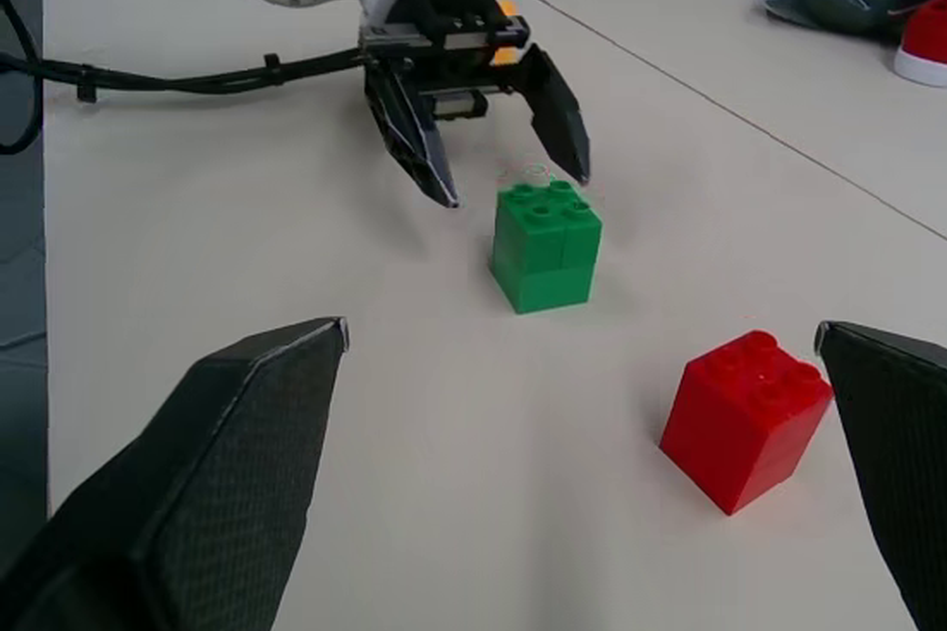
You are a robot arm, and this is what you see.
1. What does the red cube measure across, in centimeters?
5
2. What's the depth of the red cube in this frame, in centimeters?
18
